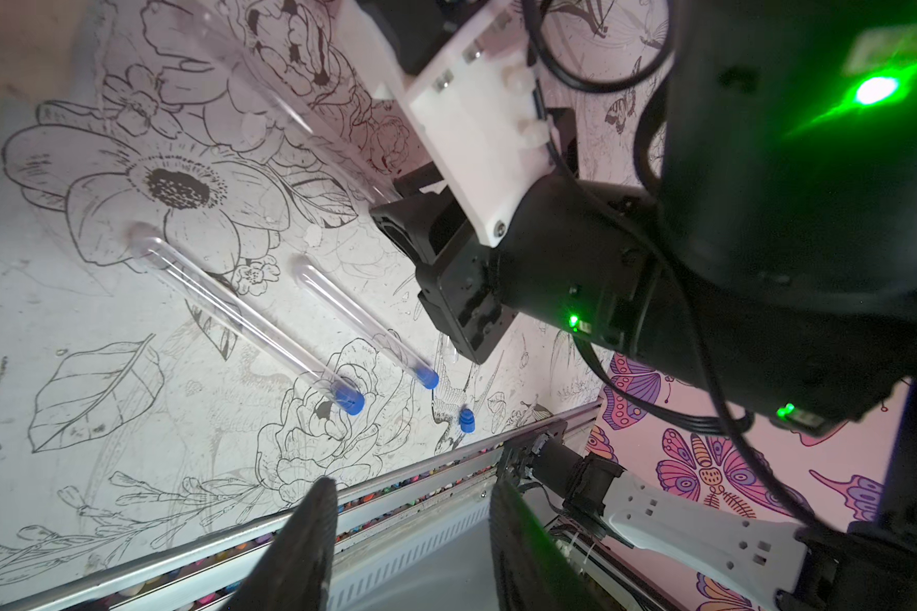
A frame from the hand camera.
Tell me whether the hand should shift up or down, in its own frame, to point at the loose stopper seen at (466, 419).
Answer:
down
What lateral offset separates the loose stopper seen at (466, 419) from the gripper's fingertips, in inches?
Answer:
right by 2.0 in
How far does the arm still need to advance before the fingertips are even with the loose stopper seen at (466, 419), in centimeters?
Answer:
about 21.0 cm
